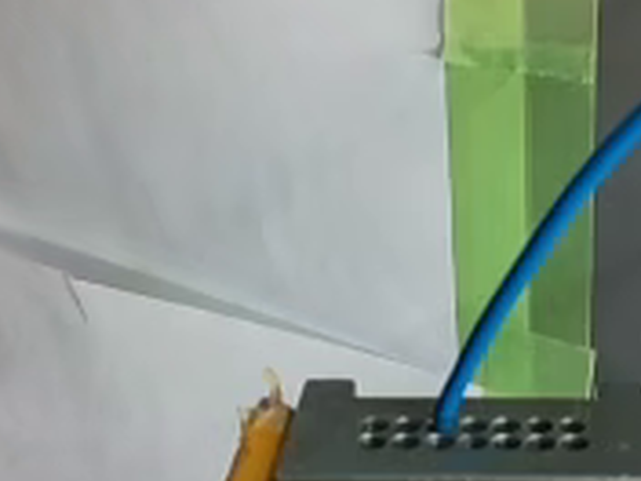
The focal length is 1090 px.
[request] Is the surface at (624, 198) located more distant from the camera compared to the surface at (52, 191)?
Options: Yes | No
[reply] No
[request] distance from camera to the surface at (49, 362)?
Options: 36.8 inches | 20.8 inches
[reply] 20.8 inches
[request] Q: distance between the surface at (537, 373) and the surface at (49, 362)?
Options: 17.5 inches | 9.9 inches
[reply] 9.9 inches
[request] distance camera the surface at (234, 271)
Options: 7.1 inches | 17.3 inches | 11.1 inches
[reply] 17.3 inches
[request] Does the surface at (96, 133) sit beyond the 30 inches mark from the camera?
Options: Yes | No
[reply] No
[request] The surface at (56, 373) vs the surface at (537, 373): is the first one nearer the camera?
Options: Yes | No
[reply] No
